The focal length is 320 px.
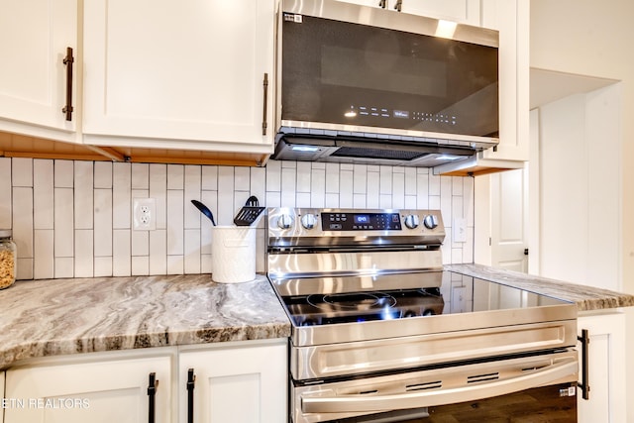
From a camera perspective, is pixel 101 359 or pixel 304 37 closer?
pixel 101 359

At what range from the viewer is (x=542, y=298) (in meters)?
1.04

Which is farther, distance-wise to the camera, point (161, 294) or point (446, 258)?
point (446, 258)

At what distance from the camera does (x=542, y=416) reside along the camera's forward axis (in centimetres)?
93

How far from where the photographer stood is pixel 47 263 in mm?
1194

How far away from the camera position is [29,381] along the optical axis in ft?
2.19

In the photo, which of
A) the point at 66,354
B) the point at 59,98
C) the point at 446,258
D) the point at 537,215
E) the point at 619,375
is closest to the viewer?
the point at 66,354

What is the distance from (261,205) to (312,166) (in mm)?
293

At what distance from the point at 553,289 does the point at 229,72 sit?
136 cm

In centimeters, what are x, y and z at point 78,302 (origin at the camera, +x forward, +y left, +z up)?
(91, 68, -26)

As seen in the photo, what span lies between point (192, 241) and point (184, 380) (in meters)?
0.67

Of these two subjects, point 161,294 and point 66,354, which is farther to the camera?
point 161,294

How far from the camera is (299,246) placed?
4.31 ft

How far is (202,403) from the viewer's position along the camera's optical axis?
75 cm

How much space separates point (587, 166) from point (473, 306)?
5.98 ft

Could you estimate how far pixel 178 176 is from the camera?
132 cm

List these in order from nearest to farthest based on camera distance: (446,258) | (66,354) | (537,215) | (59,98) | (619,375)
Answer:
(66,354), (59,98), (619,375), (446,258), (537,215)

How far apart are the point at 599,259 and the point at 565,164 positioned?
68cm

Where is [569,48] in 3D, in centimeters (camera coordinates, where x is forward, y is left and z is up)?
(183, -145, 94)

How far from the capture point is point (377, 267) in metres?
1.39

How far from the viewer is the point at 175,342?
2.35 feet

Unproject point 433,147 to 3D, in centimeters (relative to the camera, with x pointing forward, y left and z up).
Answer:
(124, -45, 25)

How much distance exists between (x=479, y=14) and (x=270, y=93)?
0.93 metres
